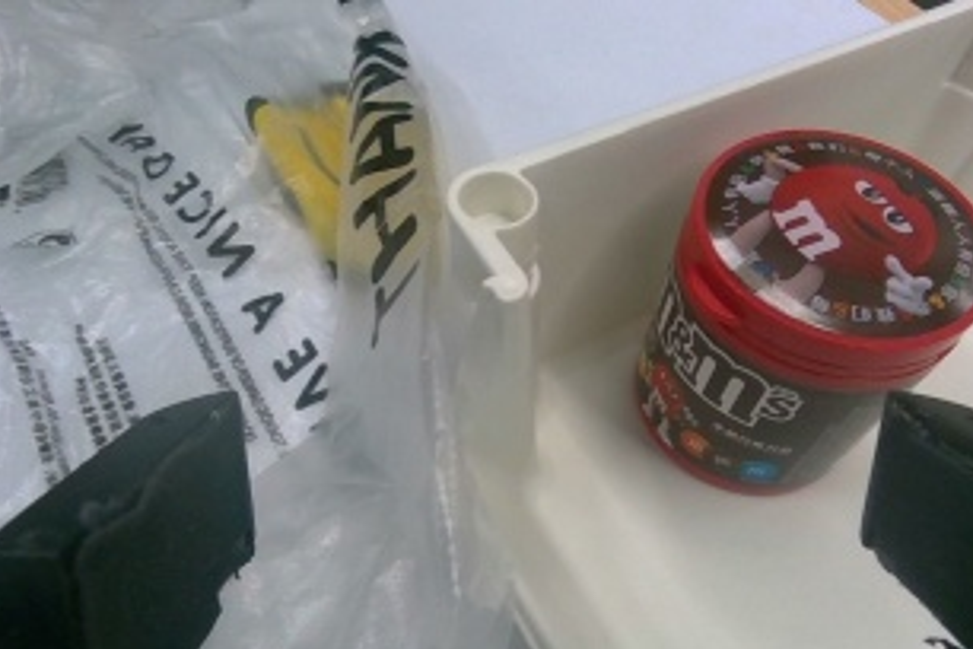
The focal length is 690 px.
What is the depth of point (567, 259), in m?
0.18
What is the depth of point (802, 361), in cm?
14.0
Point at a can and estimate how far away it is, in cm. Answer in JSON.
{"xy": [828, 291], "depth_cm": 13.7}
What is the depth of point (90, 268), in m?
0.22
